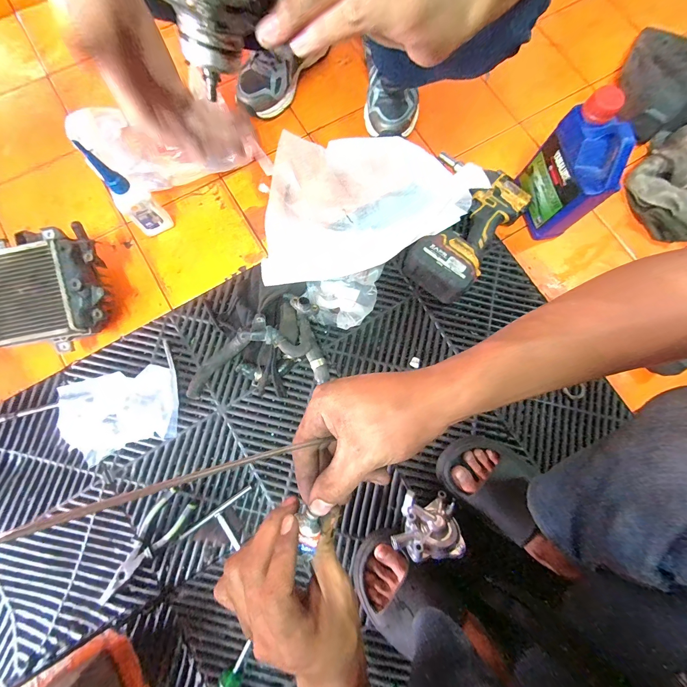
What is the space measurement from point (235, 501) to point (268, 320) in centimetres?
30.4

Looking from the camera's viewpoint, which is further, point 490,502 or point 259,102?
point 259,102

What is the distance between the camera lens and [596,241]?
1.959 feet

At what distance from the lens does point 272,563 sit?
193 mm

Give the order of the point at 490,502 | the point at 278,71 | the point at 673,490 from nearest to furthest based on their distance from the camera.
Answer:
1. the point at 673,490
2. the point at 490,502
3. the point at 278,71

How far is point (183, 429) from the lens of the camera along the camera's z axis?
1.689 feet

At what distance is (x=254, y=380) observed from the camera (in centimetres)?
51.7

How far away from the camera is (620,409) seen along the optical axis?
0.54 metres

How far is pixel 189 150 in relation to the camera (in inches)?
23.32

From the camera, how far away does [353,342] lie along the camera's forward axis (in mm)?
555

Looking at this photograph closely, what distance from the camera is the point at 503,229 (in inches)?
23.70

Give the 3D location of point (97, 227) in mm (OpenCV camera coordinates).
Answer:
(-474, -223, 588)

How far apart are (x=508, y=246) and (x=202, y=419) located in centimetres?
65.2

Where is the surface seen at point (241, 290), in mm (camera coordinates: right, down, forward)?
(-181, -95, 541)

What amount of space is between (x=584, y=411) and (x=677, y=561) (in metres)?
0.43

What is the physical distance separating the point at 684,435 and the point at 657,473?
28mm

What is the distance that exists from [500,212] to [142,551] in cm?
81.9

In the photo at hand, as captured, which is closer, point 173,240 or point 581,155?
point 581,155

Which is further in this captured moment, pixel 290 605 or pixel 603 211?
pixel 603 211

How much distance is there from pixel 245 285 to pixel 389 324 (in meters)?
0.27

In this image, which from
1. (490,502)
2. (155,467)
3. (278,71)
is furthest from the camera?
(278,71)

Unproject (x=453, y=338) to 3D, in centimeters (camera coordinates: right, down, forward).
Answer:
(20.2, -0.9, 56.2)

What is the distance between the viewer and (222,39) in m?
0.18
